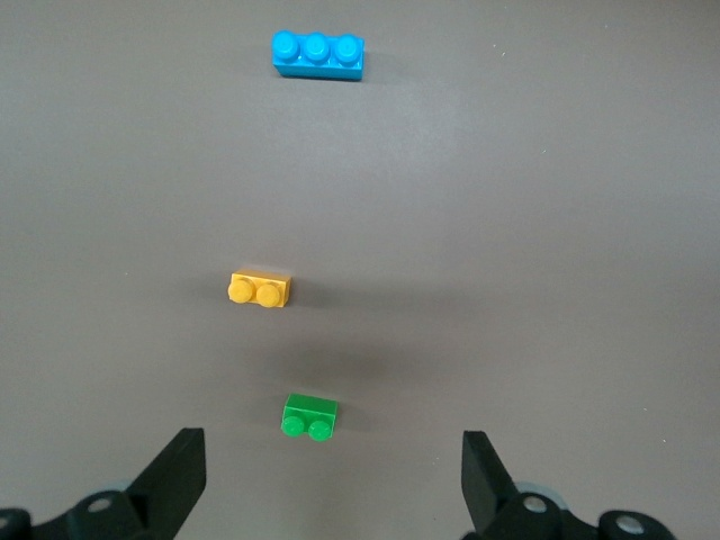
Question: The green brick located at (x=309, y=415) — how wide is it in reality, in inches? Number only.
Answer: 2.6

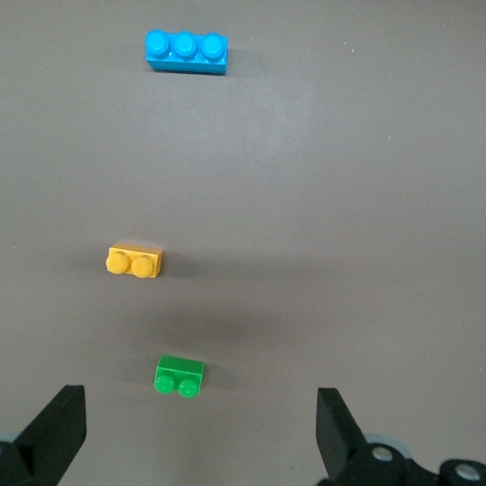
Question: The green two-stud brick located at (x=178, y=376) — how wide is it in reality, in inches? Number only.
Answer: 2.5

